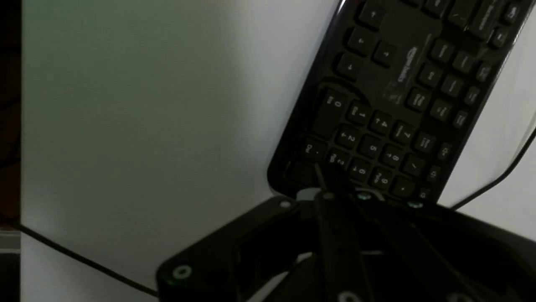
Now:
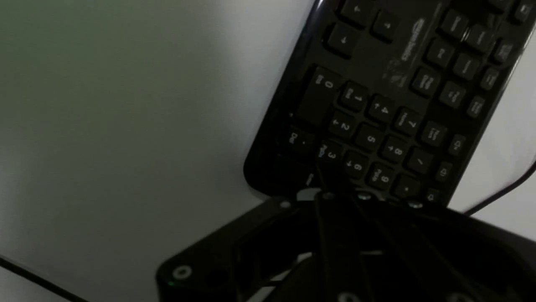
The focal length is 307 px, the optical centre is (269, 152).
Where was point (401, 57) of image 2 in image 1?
[398, 79]
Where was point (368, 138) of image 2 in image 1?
[371, 147]
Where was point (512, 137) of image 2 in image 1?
[493, 141]
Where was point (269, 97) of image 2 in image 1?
[287, 114]
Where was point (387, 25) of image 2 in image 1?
[386, 53]
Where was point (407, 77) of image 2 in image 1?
[402, 96]
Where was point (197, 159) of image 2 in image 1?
[228, 166]
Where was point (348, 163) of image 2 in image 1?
[354, 168]
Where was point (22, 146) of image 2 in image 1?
[86, 159]
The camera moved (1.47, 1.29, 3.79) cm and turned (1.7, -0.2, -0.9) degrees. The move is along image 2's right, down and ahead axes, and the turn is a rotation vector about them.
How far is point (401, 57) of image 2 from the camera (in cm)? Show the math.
In image 1: (398, 79)
Lens distortion: small
With the camera's turn undone = (398, 79) rotated by (-1.7, 0.2, 0.9) degrees = (399, 90)
Parallax in y = 90 - 57 = 33 px
Pixels from centre = 90 - 152 = -62 px
Depth = (focal length * move down - pixels from centre * move ahead) / parallax = (307 * 1.29 - (-62) * 3.79) / 33 = (396.03 - (-234.98)) / 33 = 631.01 / 33 = 19.1 cm
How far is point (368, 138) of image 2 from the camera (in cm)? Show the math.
In image 1: (371, 147)
Lens distortion: small
With the camera's turn undone = (371, 147) rotated by (-1.7, 0.2, 0.9) degrees = (372, 158)
Parallax in y = 158 - 138 = 20 px
Pixels from centre = 158 - 152 = 6 px
Depth = (focal length * move down - pixels from centre * move ahead) / parallax = (307 * 1.29 - 6 * 3.79) / 20 = (396.03 - 22.74) / 20 = 373.29 / 20 = 18.7 cm
